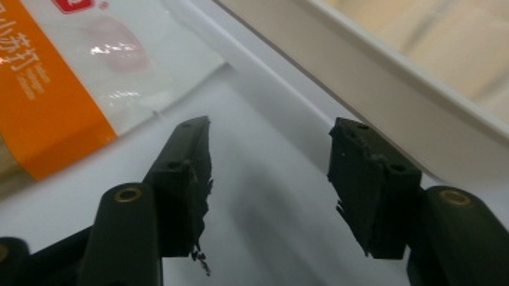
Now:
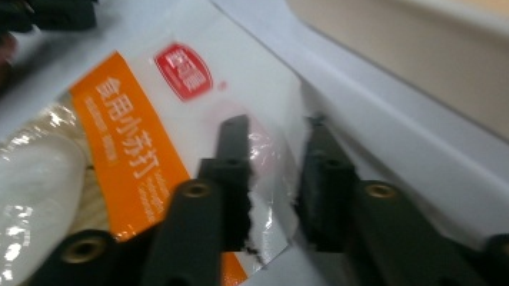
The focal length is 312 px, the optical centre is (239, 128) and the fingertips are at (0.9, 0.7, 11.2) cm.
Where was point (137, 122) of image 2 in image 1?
[11, 24]
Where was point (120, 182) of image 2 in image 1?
out of view
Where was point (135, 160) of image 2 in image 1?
[11, 56]
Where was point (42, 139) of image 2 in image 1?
out of view
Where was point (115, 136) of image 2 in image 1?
out of view
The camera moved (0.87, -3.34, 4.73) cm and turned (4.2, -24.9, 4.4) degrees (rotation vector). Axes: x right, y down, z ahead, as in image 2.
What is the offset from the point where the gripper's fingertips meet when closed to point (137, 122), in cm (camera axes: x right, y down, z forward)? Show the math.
In image 1: (11, 24)
Lens distortion: small
Corrected for the turn = (11, 24) rotated by (-4.2, 24.9, -4.4) degrees = (174, 75)
Disparity in y = 75 − 122 = -47 px
Pixels from centre = 75 − 128 = -53 px
Depth = (focal length × move down − pixels from centre × move ahead) / disparity = (312 × (-3.34) − (-53) × 4.73) / (-47) = (-1042.08 − (-250.69)) / (-47) = -791.39 / (-47) = 16.8 cm
Right of the camera = (x − centre x) × depth / focal length = (137 − 239) × 16.8 / 312 = -5.5 cm
Down from the camera = (y − centre y) × depth / focal length = (122 − 128) × 16.8 / 312 = -0.3 cm
Offset = (right, down, depth) − fingertips = (-5.5, -0.3, 16.8) − (0.9, 0.7, 11.2) = (-6.4, -1.0, 5.6) cm
Is that point where the fingertips would close? no
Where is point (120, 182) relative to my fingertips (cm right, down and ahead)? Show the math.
In image 1: out of view, so can't triangulate
Estimated depth ≈ 14.2 cm
Right of the camera = (x − centre x) × depth / focal length = (120 − 239) × 14.2 / 312 = -5.4 cm
Down from the camera = (y − centre y) × depth / focal length = (182 − 128) × 14.2 / 312 = 2.5 cm
Offset = (right, down, depth) − fingertips = (-5.4, 2.5, 14.2) − (0.9, 0.7, 11.2) = (-6.3, 1.8, 3.0) cm
Is that point where the fingertips would close? no
